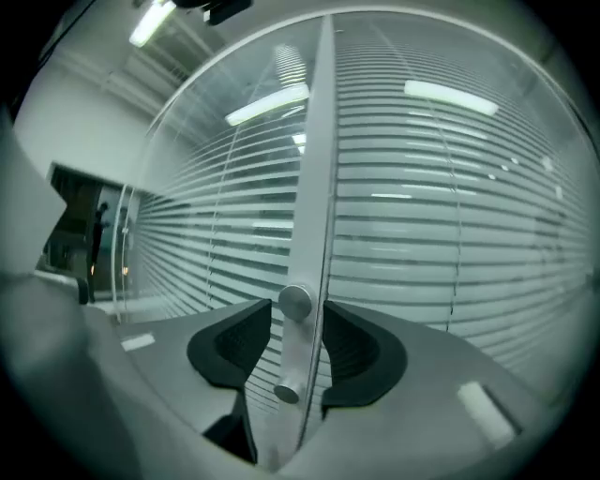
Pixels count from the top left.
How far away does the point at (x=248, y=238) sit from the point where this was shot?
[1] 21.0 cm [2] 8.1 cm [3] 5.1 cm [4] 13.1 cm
1
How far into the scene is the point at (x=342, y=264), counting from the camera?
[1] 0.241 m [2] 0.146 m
2
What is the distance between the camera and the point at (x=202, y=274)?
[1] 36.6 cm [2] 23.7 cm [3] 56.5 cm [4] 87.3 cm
2
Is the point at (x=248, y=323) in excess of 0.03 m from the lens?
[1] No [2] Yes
2
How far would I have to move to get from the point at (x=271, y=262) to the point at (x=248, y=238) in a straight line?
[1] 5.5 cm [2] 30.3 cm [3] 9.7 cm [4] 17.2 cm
1
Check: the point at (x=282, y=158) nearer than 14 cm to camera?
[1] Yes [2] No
2
